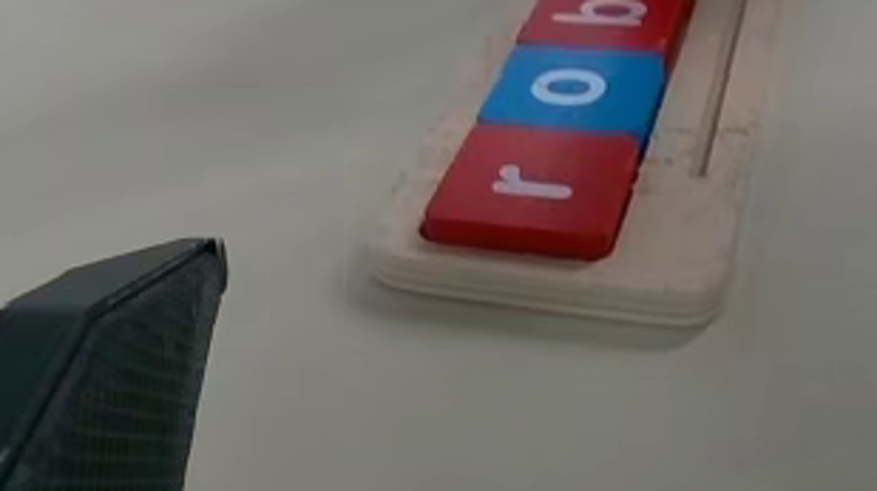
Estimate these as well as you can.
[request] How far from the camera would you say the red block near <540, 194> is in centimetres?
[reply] Estimated at 20.2 cm.
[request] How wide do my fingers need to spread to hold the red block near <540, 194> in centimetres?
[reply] About 3.5 cm across.
